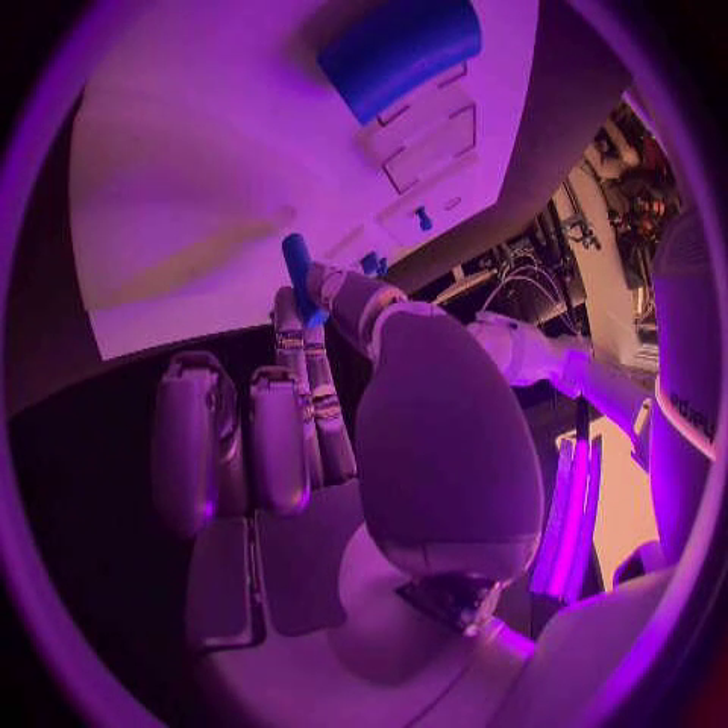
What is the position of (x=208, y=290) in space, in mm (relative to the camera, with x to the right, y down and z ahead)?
(-139, -54, 154)

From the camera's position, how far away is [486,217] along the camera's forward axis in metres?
0.30

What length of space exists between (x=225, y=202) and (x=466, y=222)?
0.35 metres

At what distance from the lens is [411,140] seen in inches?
3.68

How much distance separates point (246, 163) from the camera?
0.08 metres

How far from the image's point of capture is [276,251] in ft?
0.54

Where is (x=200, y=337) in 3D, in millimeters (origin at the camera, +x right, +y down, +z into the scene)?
(-210, -27, 222)

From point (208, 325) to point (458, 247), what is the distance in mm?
514

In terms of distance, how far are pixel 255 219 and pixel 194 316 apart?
4.90 inches

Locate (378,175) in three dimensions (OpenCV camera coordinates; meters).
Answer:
(0.015, -0.117, 0.133)

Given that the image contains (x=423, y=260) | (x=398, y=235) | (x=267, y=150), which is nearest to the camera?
(x=267, y=150)

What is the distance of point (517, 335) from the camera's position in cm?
30.9

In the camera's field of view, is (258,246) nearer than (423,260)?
Yes

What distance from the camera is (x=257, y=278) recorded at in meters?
0.19

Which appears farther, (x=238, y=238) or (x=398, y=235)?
(x=398, y=235)

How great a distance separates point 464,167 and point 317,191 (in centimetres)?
14.6

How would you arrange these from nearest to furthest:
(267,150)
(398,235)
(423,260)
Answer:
(267,150) < (398,235) < (423,260)

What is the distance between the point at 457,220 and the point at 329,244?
20.6cm

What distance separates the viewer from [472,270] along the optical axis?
1.41 m

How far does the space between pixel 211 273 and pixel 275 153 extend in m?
0.10

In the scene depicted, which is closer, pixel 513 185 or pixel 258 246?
pixel 258 246

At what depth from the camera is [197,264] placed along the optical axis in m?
0.12

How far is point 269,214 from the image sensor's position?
12.2cm
